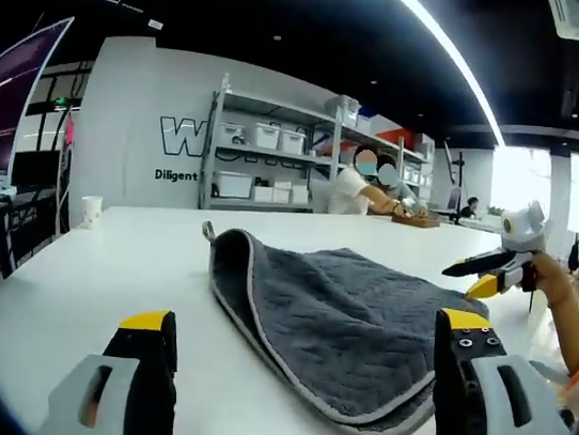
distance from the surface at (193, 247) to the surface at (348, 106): 119.4 inches.
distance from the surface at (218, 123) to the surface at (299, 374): 86.1 inches.
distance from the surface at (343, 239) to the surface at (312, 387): 23.3 inches.
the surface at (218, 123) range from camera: 77.0 inches.
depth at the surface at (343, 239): 27.6 inches.
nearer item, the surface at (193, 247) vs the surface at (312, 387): The surface at (312, 387).
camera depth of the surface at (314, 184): 76.3 inches.
